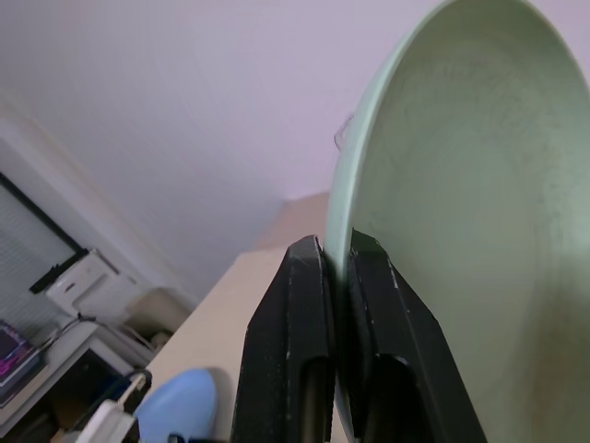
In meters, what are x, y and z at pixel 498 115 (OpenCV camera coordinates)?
(0.088, -0.044, 0.153)

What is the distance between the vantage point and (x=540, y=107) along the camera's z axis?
0.530ft

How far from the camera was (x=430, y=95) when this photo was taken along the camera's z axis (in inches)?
4.92

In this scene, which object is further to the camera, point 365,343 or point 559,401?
point 559,401

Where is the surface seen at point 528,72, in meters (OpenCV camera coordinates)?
(0.101, -0.063, 0.153)

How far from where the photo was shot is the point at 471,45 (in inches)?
5.21

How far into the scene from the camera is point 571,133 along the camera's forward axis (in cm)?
16.9

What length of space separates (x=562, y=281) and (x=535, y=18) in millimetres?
118

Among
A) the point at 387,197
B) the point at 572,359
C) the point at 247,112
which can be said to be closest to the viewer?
the point at 387,197

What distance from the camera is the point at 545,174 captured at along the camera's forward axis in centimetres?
17.3

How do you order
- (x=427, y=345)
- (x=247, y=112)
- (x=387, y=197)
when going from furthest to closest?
(x=247, y=112) → (x=387, y=197) → (x=427, y=345)

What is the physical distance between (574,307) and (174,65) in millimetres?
888

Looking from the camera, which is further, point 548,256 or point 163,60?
point 163,60

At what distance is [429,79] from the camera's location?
4.81 inches

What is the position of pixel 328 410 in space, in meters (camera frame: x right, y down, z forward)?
(0.007, 0.033, 0.062)

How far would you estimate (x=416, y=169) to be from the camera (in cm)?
12.4

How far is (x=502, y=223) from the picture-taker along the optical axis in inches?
6.24

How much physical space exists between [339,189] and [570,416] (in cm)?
14.5

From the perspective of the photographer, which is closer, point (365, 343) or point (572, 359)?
point (365, 343)

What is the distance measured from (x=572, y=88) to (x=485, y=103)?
4.8 cm

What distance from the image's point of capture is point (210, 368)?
1.927 feet
